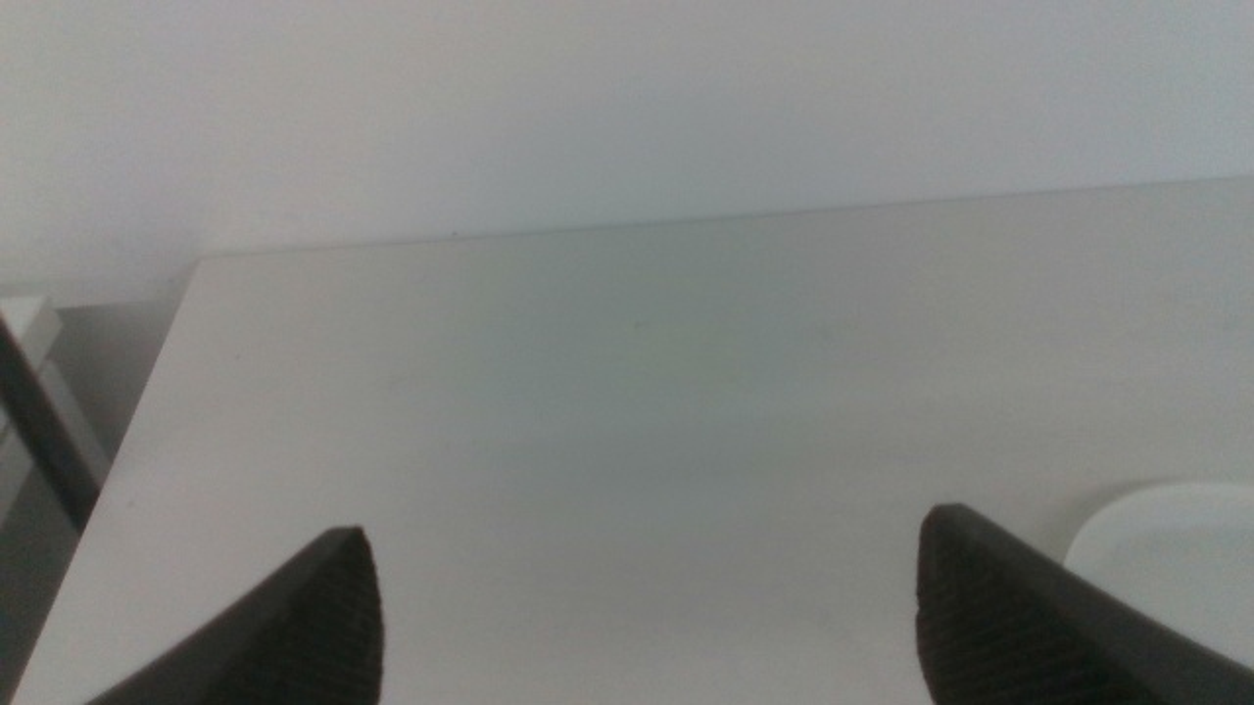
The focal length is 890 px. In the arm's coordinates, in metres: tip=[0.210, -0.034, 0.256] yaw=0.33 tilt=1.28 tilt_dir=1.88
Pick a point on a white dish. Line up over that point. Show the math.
White dish: at (1160, 551)
Spot straight below the gripper: below the image
Error right in the image ≈ 0.255 m
Error up in the image ≈ 0.195 m
Image right, in the arm's axes = (cos(yaw), sin(yaw)) = (cos(0.33), sin(0.33)) = (0.946, 0.324)
Image up, in the arm's axes = (-sin(yaw), cos(yaw)) = (-0.324, 0.946)
Move = error right × image right + error up × image up = 0.255 × (0.946, 0.324) + 0.195 × (-0.324, 0.946) = (0.178, 0.267) m
Goal = tip + move = (0.210, -0.034) + (0.178, 0.267) = (0.388, 0.233) m
Length of the move = √(0.178² + 0.267²) = 0.321 m
Lined up before the move (within 0.02 m)? 0.321 ≥ 0.02, so no
